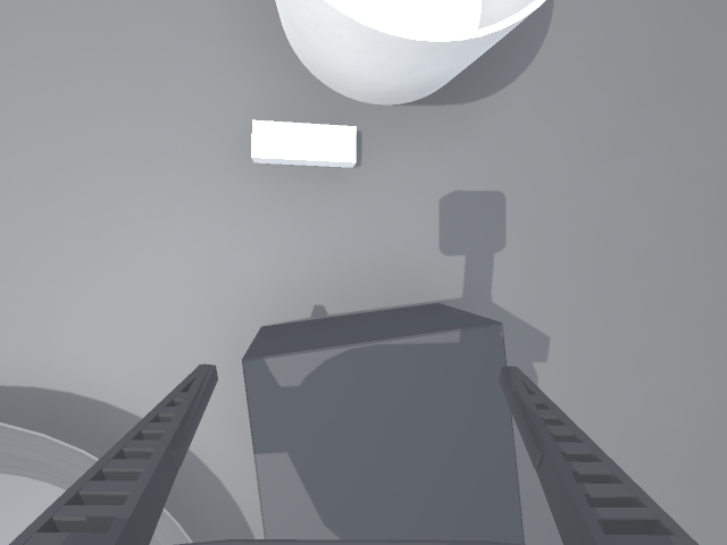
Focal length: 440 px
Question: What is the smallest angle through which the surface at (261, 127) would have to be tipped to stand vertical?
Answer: 88 deg

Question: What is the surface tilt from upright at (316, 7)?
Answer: 5 deg

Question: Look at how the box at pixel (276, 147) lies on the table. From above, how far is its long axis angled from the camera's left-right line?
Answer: 1 deg

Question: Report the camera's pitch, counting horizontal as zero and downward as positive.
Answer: 82 deg

